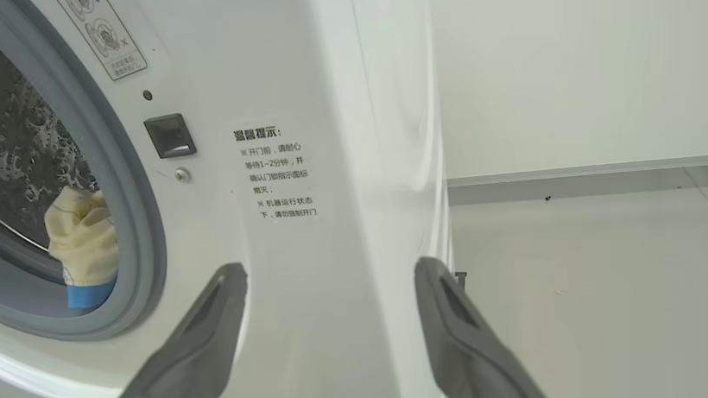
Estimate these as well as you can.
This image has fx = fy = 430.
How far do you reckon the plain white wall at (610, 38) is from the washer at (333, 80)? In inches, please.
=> 27.5 inches
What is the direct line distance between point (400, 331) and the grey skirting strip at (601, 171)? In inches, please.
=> 28.7 inches
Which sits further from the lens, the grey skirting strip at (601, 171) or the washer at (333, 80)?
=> the grey skirting strip
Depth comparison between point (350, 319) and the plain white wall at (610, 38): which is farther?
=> the plain white wall at (610, 38)
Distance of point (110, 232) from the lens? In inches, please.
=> 14.2 inches
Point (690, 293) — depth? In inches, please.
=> 25.7 inches
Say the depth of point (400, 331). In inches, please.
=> 10.2 inches
